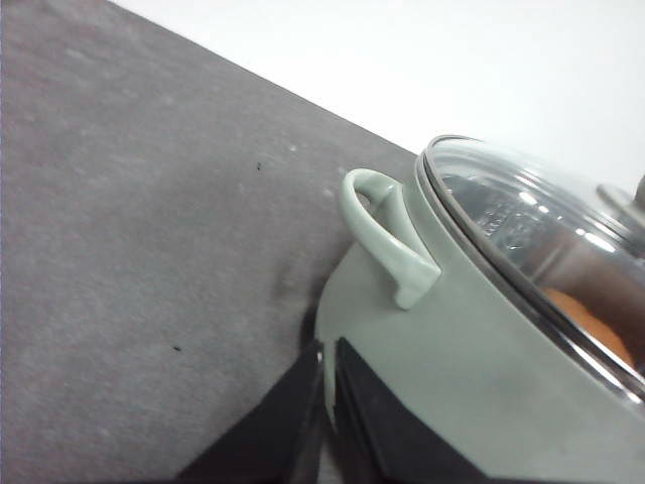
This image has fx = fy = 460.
Could you tell me how far apart the surface at (141, 437) and the side handle at (388, 237) really are?

Approx. 14 centimetres.

At what distance from the camera does the side handle at (388, 237) appear?

Approx. 19 centimetres.

Please tell me the depth of the surface at (241, 390) as seen from the camera.

Approx. 25 centimetres.

what is distance of the surface at (88, 411) to the camera

Approx. 21 centimetres.

Which is more close to camera, the surface at (445, 436) or the surface at (142, 257)?

The surface at (445, 436).

Identify whichever of the surface at (141, 437) and the surface at (498, 399) lies farther from the camera.

The surface at (141, 437).

Please estimate how far the surface at (241, 390) lies from the surface at (88, 411).

Approx. 7 centimetres.

